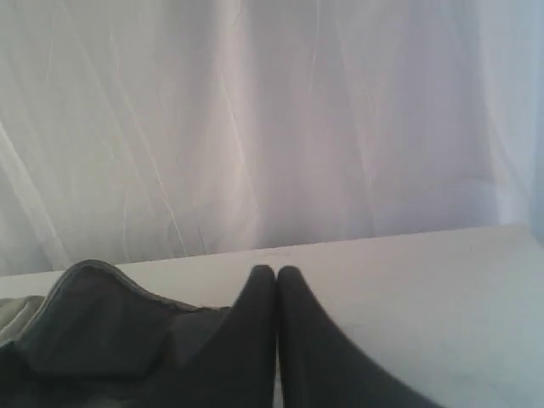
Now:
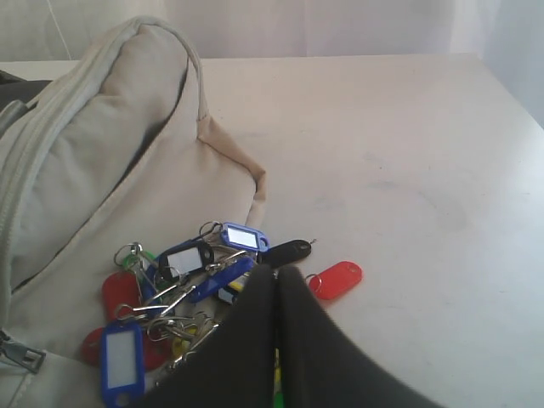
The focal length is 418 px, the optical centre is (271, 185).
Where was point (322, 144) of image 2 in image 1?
[403, 333]
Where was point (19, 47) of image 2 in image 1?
[148, 244]
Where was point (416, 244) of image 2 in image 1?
out of view
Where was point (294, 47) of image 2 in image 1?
[363, 226]
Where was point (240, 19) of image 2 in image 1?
[317, 210]
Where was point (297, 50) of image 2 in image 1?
[366, 229]
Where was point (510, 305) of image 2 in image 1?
out of view
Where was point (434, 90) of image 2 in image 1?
[492, 269]
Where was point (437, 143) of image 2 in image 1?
[501, 329]
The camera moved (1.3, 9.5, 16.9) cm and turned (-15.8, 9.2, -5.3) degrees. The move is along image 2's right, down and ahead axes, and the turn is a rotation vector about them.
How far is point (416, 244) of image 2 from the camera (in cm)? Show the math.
Match in image 1: out of view, so can't triangulate
Depth ~ 34.8 cm
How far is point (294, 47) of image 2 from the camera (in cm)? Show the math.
Match in image 1: (363, 226)
Lens distortion: small
Without the rotation = (363, 226) rotated by (15.8, -9.2, 5.3) degrees = (296, 115)
Disparity in y = 115 - 47 = 68 px
Pixels from centre = 115 - 185 = -70 px
Depth = (focal length * move down - pixels from centre * move ahead) / disparity = (418 * 9.5 - (-70) * 16.9) / 68 = (3971 - (-1183)) / 68 = 5154 / 68 = 75.8 cm
